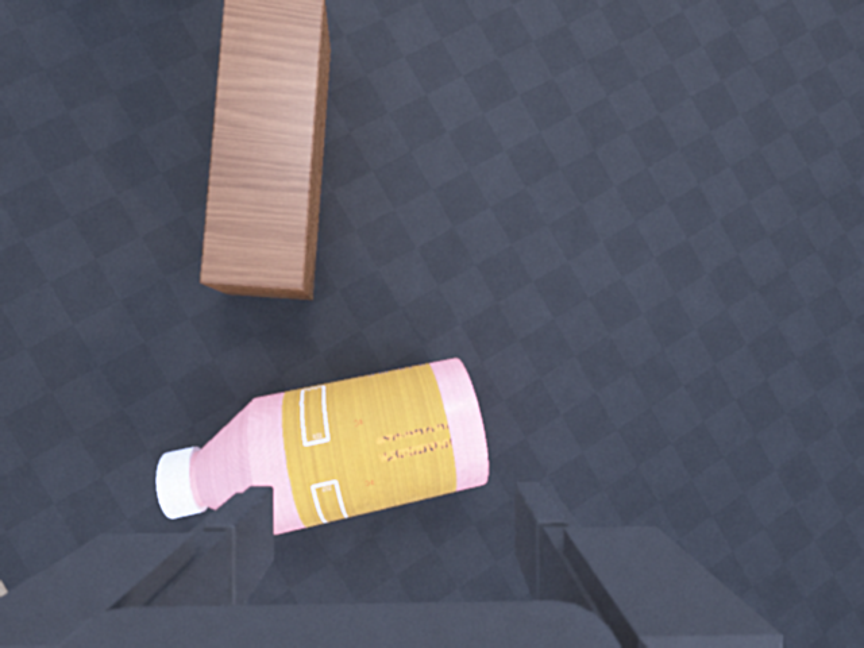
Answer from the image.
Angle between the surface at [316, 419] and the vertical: 53°
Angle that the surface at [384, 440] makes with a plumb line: 82°
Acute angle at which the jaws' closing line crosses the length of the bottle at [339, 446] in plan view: 10°
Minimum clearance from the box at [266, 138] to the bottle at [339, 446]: 4.6 cm
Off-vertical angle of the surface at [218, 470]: 53°
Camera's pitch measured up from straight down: 9°
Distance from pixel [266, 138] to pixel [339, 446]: 14.7 cm
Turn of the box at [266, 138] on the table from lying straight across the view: 87°
